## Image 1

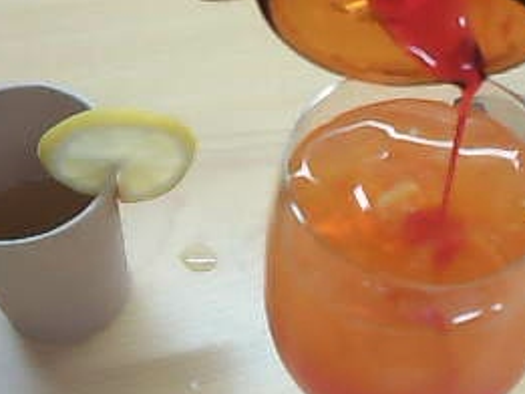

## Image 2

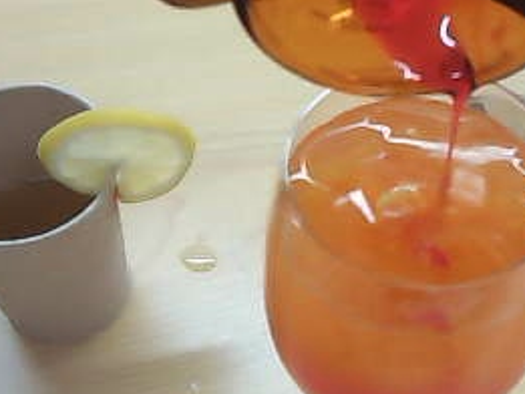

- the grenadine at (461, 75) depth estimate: 0.164 m.
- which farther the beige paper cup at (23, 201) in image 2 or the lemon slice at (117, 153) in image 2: The beige paper cup.
